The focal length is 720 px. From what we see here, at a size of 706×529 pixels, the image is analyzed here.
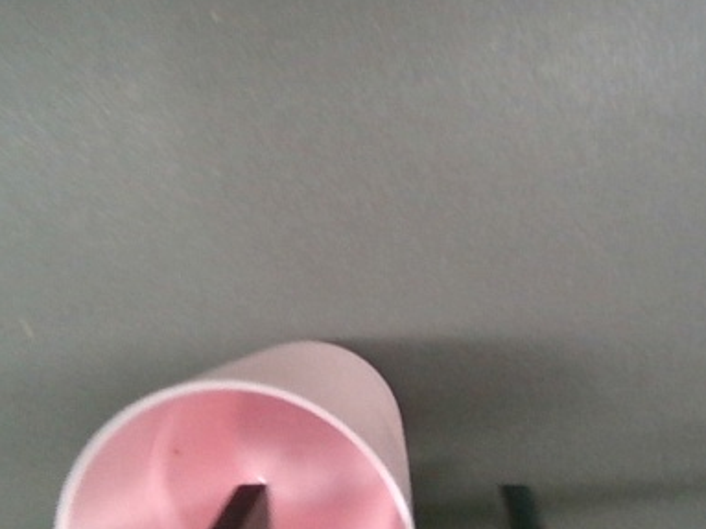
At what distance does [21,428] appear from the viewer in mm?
240

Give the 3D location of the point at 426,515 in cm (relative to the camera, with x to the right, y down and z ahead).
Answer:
(2.4, 8.0, 22.5)

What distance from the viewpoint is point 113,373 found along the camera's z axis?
0.769 ft

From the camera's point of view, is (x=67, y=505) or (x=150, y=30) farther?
(x=150, y=30)

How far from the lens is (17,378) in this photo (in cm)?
23.9

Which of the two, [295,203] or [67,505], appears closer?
[67,505]

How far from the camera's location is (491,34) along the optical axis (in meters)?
0.210

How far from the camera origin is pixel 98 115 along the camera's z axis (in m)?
0.228

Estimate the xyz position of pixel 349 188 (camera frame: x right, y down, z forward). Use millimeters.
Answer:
(-1, -23, 219)

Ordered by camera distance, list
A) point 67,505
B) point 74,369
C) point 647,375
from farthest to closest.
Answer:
point 74,369 > point 647,375 > point 67,505

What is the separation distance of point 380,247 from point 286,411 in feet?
0.188

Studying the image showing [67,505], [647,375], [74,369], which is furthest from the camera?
[74,369]

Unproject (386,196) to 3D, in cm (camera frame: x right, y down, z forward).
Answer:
(1.0, -2.1, 21.8)

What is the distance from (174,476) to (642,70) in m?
0.171

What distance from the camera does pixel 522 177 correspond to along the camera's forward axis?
0.695 ft

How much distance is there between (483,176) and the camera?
21.3 centimetres

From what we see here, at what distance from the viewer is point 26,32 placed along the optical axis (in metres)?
0.229

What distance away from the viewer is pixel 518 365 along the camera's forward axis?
0.217m

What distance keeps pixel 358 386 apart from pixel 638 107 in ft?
0.380

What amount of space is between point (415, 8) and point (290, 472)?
0.144m

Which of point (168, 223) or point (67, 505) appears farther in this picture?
point (168, 223)

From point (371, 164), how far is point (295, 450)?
3.53 inches

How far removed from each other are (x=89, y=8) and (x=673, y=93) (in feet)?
0.583
